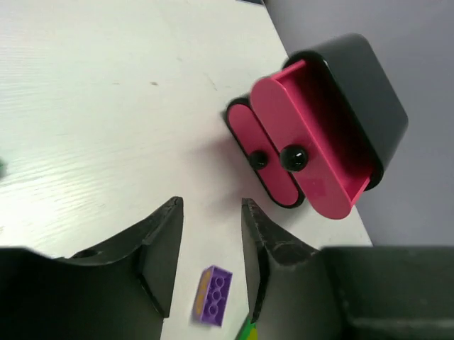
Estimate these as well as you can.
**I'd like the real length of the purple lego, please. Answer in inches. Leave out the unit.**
2.5

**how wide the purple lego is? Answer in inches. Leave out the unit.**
1.4

